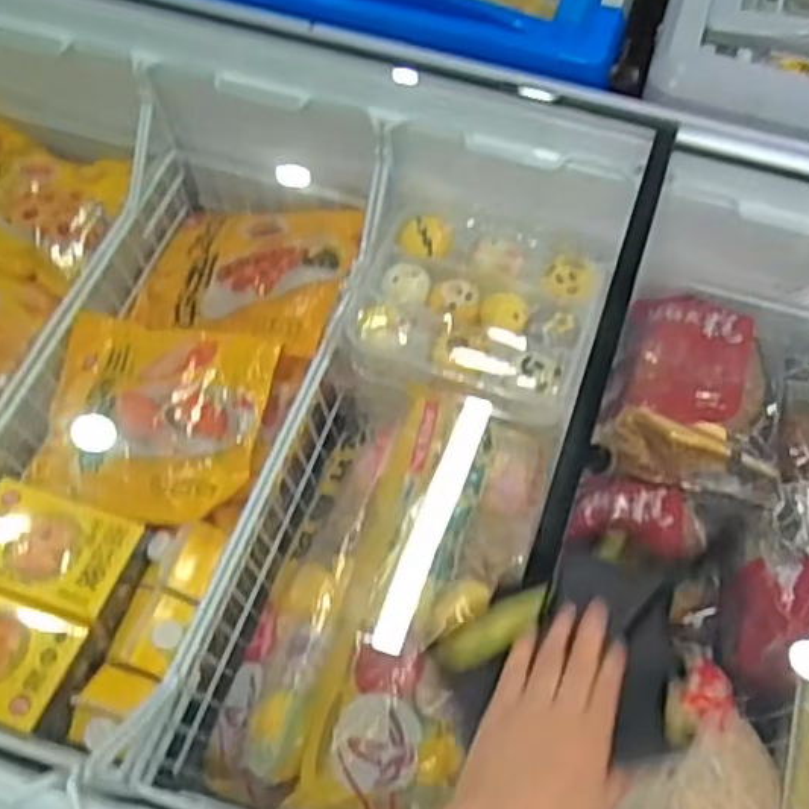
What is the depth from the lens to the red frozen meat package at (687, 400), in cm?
92.3
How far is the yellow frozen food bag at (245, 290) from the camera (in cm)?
98.4
